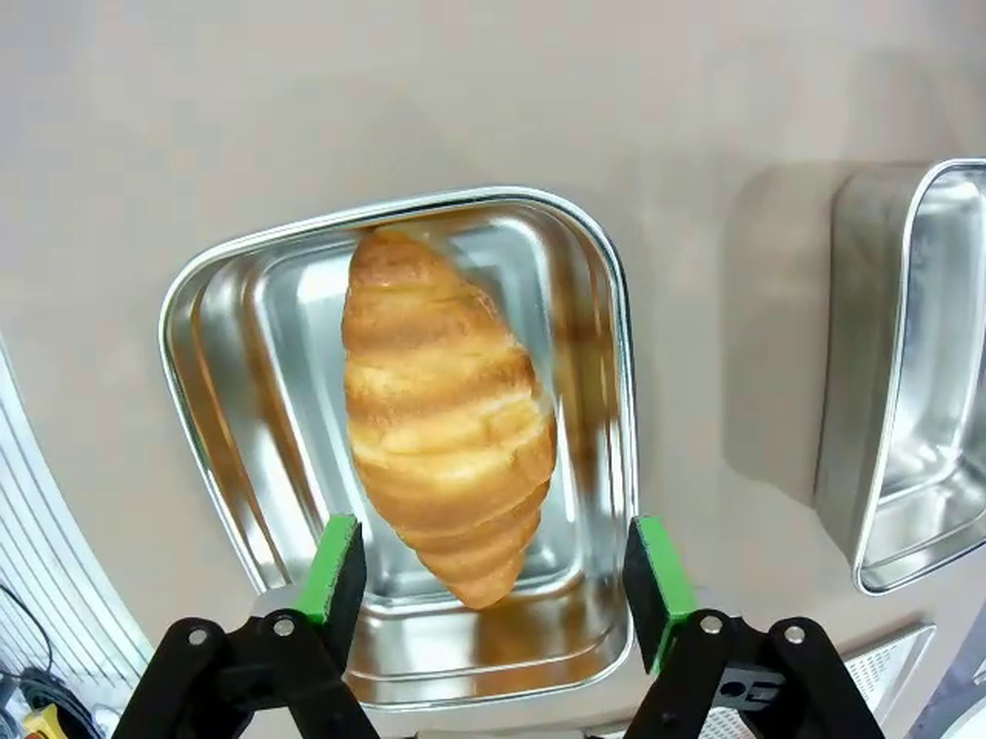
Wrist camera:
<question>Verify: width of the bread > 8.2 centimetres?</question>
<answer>no</answer>
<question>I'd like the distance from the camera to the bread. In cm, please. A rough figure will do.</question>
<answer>I'd estimate 16 centimetres.</answer>
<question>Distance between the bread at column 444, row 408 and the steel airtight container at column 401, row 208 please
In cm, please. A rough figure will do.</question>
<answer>Just about 6 centimetres.</answer>
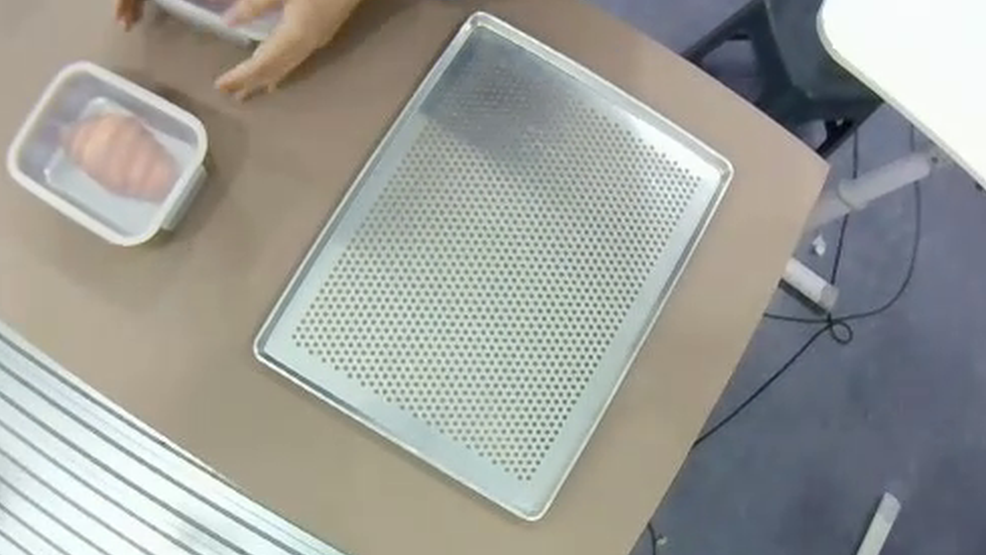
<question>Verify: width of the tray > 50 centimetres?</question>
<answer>no</answer>
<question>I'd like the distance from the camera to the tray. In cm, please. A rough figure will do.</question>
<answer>I'd estimate 67 centimetres.</answer>
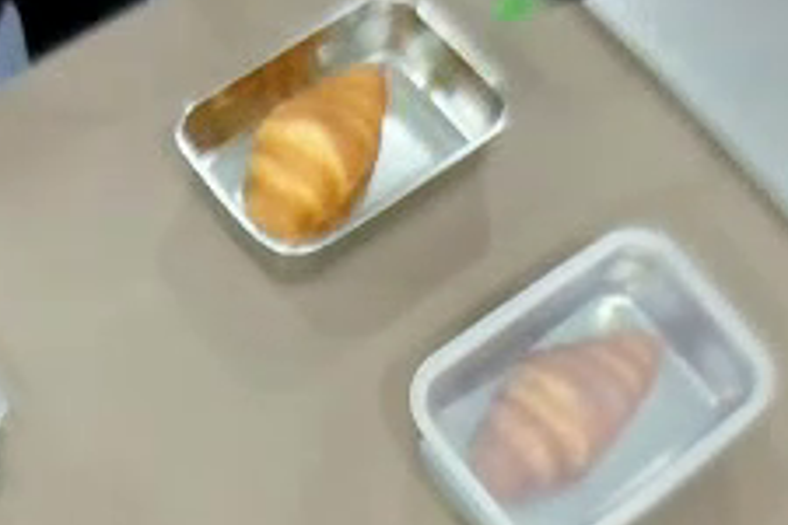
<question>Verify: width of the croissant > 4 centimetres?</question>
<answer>yes</answer>
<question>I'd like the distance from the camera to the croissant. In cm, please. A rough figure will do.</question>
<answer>I'd estimate 74 centimetres.</answer>
